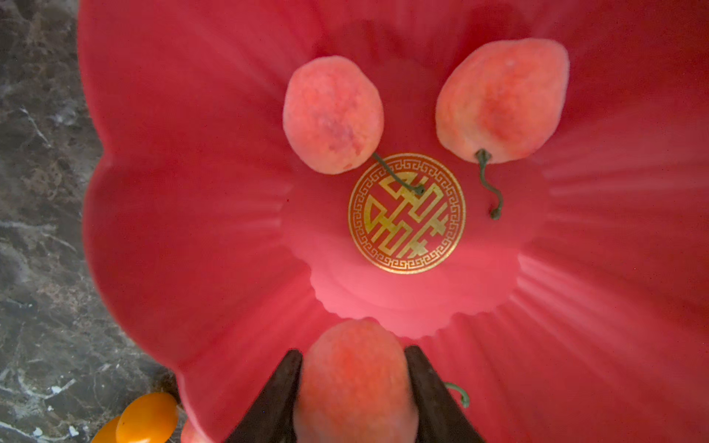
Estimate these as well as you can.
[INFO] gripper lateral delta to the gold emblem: right: 0.026 m
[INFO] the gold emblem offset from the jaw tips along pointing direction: 0.055 m
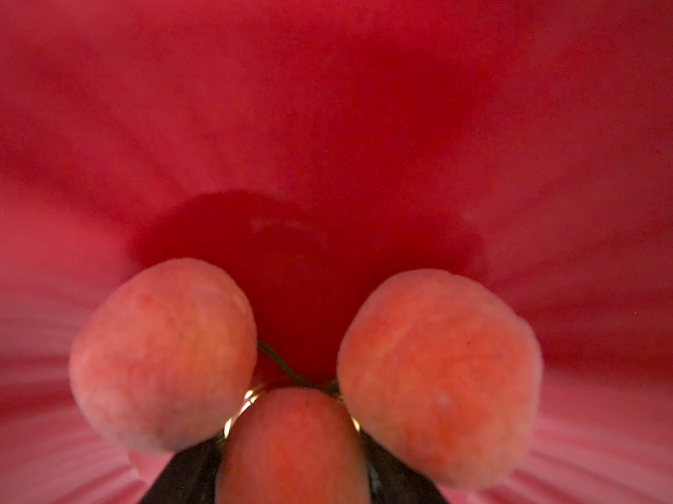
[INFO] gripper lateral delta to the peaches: left: 0.026 m
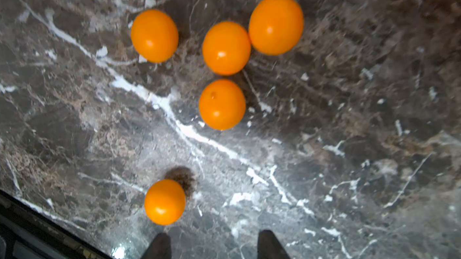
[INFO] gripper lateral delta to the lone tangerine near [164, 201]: left: 0.039 m
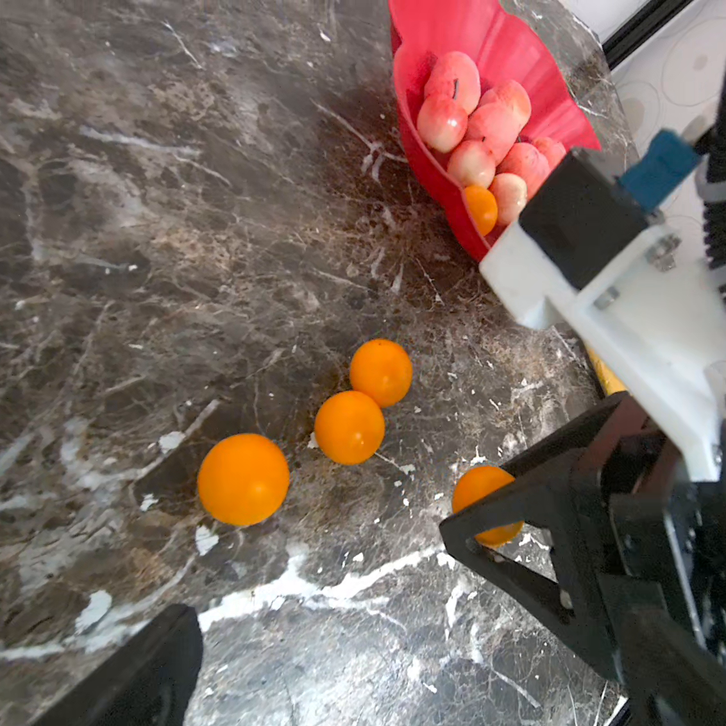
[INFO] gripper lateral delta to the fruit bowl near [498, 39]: right: 0.075 m
